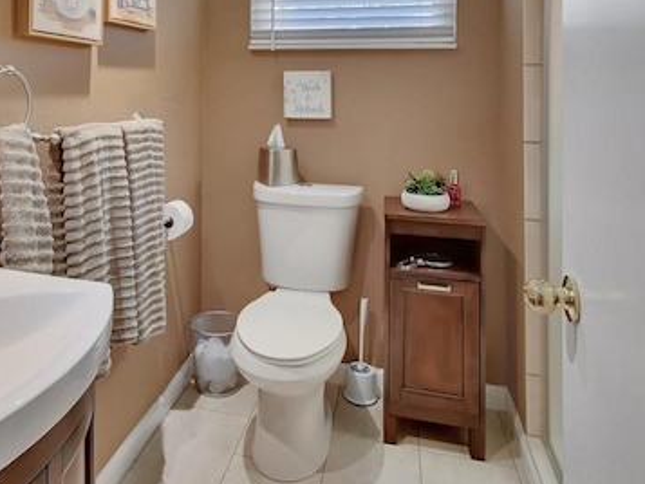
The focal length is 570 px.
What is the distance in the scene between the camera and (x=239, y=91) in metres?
2.54

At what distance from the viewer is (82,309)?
1025 millimetres

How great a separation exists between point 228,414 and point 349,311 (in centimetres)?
69

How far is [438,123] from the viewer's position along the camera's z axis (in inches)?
95.9

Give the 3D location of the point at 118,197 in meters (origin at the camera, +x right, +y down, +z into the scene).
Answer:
(-0.58, -0.13, 1.55)

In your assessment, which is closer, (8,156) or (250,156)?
(8,156)

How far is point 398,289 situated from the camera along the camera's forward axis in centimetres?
215

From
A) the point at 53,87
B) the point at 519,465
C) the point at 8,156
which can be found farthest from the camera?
the point at 519,465

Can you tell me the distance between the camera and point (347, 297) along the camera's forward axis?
2610 millimetres

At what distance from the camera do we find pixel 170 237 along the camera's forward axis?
6.44 feet

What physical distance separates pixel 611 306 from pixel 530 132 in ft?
4.48

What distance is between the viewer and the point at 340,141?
251 cm

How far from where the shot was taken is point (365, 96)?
2.46 meters

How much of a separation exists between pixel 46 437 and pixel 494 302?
2014 millimetres

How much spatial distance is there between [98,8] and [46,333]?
1.00m

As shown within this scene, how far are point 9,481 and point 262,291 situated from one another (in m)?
1.95

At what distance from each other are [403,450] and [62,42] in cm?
181

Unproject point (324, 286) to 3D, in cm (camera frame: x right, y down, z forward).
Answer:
(0, 17, 236)

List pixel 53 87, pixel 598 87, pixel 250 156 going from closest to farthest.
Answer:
pixel 598 87 → pixel 53 87 → pixel 250 156

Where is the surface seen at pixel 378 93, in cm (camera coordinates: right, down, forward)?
(24, -65, 245)

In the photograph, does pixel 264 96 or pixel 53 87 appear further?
pixel 264 96

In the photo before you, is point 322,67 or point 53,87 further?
point 322,67

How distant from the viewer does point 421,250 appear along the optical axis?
2.37 m
